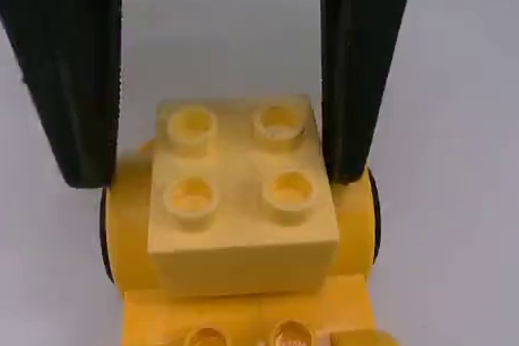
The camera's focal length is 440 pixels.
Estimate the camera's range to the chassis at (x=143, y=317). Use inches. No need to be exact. 4 inches
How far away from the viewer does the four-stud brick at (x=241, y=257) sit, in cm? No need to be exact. 8 centimetres
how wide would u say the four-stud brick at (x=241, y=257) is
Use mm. 32 millimetres
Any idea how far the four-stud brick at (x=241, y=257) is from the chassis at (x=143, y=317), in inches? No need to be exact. 1 inch
